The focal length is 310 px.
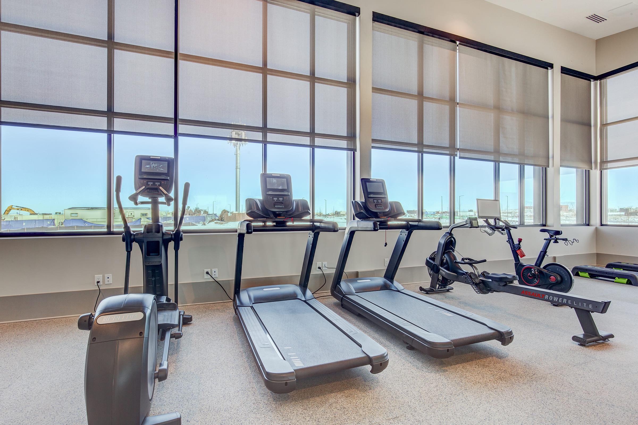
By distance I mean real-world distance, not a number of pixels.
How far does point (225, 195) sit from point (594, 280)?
622cm

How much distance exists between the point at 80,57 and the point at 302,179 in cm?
296

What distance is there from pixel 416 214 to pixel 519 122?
9.49ft

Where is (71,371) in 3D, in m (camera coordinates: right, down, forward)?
(-1.80, 1.16, 2.29)

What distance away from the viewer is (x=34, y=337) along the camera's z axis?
2891 mm

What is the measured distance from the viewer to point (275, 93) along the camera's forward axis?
4.37 metres

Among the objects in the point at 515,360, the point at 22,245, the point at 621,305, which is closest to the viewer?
the point at 515,360

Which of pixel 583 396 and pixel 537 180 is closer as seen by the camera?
pixel 583 396

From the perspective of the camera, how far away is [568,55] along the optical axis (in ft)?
21.6

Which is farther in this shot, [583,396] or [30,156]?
[30,156]

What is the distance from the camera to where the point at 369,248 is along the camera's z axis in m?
4.68

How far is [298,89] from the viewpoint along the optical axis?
4.50 m

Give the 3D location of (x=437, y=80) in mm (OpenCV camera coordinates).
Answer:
(2014, -2254, 5359)

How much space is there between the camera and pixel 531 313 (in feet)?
11.8

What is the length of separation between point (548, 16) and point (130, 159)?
772cm

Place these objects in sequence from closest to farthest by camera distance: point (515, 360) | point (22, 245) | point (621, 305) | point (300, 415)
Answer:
point (300, 415), point (515, 360), point (22, 245), point (621, 305)

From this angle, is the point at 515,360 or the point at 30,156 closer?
the point at 515,360

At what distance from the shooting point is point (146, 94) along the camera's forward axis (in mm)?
3771

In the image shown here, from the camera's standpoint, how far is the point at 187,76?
3.95 metres

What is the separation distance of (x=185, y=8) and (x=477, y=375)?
4.98 meters

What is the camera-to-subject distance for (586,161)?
6.81 metres

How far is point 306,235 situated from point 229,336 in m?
1.77

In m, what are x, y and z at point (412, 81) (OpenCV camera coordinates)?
(1.53, -2.16, 5.16)
